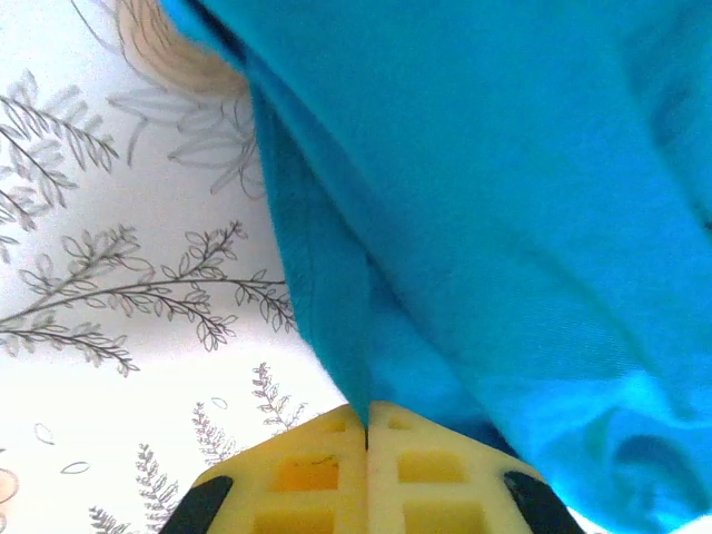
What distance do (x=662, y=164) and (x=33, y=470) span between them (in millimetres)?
195

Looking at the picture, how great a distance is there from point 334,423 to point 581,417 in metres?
0.093

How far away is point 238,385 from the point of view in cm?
12.2

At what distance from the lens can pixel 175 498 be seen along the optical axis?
0.122 meters

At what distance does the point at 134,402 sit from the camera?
11.4cm

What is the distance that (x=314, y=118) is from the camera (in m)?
0.108

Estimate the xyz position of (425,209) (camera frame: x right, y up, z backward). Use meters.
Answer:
(0.018, 0.016, -0.117)

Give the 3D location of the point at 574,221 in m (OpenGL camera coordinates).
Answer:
(0.064, 0.014, -0.128)

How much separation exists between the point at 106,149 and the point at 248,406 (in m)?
0.077

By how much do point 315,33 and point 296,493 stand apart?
99 mm

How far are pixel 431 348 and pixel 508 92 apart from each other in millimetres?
74

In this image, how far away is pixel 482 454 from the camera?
0.068 meters

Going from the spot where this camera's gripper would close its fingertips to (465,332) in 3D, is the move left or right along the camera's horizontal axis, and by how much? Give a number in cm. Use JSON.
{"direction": "right", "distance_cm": 2.9}

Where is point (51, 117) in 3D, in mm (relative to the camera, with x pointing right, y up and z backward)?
(-70, 34, -97)

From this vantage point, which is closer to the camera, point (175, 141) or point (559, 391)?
point (175, 141)

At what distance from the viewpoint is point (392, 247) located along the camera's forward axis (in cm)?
11.8

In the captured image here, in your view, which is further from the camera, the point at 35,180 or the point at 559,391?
the point at 559,391

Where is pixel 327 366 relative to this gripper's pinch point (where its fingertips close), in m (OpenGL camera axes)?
(-0.010, 0.008, -0.023)

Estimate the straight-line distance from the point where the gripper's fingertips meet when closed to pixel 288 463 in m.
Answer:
0.026

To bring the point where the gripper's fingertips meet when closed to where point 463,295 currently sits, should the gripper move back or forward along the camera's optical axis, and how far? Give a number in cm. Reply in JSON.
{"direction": "forward", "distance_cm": 2.9}

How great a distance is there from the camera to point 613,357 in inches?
5.17

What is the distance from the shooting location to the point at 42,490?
11.1cm

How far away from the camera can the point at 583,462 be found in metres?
0.140
